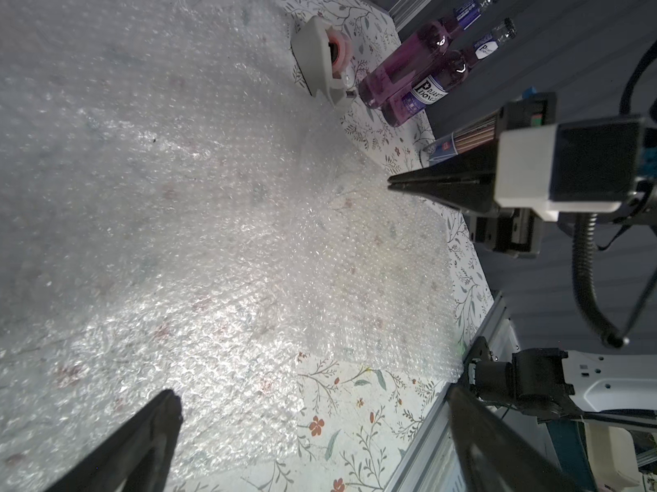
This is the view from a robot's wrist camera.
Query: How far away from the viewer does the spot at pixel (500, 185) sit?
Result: 13.8 centimeters
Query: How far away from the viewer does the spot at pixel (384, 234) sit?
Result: 44.6 centimeters
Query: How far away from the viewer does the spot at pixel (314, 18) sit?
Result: 36.7 centimeters
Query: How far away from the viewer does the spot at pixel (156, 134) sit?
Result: 23.5 centimeters
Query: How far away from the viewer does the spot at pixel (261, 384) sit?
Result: 25.0 centimeters
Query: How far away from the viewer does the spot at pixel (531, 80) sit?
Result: 61.1 centimeters
